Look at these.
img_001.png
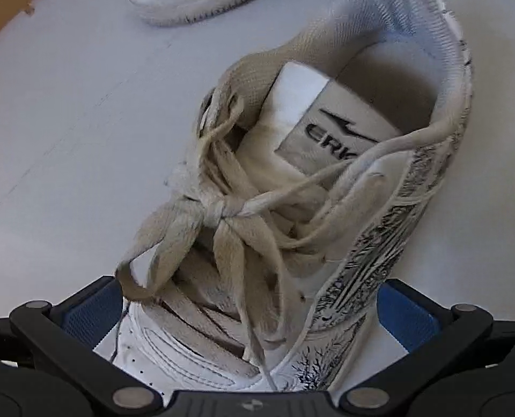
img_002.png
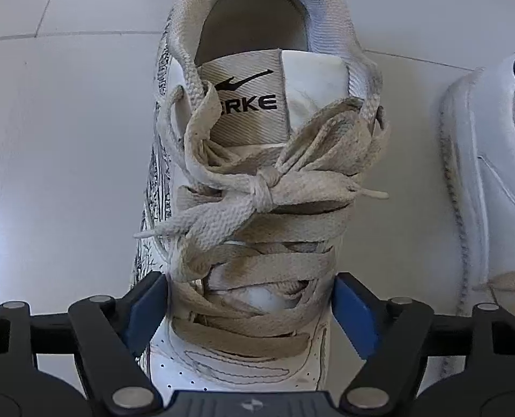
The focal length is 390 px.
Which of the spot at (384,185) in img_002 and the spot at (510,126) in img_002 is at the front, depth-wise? Going with the spot at (510,126) in img_002.
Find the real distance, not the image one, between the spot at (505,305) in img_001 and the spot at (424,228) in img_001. The distance is about 2.7 inches.
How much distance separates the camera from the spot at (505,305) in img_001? Looks like 7.3 inches.
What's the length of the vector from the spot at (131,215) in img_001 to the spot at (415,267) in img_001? Around 6.4 inches.
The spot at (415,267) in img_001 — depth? That's 7.8 inches.
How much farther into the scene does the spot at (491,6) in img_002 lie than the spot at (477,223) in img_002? Depth difference is 2.9 inches.
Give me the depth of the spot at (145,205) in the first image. I'd estimate 8.7 inches.
